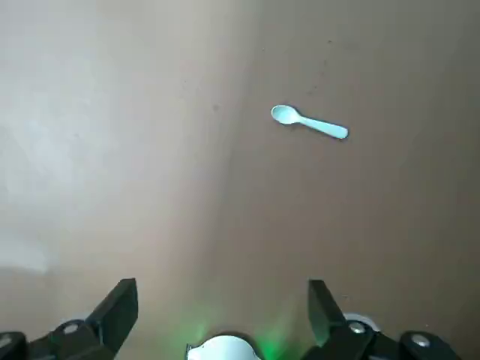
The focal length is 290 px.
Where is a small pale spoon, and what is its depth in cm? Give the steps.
Pixel: (310, 122)
Edges: (271, 109), (347, 135)
Size in the image = √((347 − 271)² + (135 − 109)²) = 80 px
Actual size ≈ 16.1 cm
Distance from the camera = focal length × actual size / size in the image = 290 × 16.1 / 80 = 58.4 cm
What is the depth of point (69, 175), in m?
0.591
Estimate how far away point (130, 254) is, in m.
0.638
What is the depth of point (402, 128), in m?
0.574
